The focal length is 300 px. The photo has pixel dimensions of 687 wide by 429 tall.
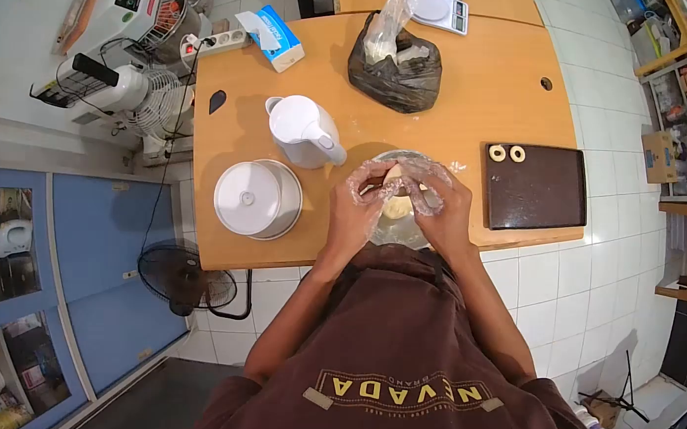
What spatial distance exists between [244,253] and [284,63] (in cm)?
53.7

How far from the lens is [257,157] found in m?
0.788

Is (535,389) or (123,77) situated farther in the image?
(123,77)

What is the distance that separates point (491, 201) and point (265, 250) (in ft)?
2.079

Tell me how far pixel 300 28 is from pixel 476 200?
736 mm

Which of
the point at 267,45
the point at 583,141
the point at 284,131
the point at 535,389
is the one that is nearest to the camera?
the point at 535,389

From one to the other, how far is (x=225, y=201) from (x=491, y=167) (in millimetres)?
692

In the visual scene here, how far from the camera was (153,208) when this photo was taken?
1.103 meters

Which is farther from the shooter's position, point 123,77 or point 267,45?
point 123,77

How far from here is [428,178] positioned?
14.87 inches

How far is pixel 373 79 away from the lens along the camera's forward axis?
686 millimetres

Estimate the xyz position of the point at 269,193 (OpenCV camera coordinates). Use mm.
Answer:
(-164, -46, 660)

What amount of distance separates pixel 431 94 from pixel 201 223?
2.368ft

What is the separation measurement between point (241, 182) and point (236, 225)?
0.101 m

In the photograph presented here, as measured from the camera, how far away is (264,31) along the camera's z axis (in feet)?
2.224

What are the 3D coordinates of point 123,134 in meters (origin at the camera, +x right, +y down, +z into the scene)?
(-1.279, -0.472, 1.376)

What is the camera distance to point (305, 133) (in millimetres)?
580

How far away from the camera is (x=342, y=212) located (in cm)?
38.9

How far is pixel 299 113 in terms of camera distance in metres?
0.581

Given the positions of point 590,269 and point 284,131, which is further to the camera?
point 590,269

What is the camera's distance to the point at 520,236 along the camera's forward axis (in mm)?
747

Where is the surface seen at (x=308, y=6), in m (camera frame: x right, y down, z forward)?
(-0.166, -0.990, 1.187)

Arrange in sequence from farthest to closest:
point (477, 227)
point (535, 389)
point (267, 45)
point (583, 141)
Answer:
point (583, 141), point (477, 227), point (267, 45), point (535, 389)
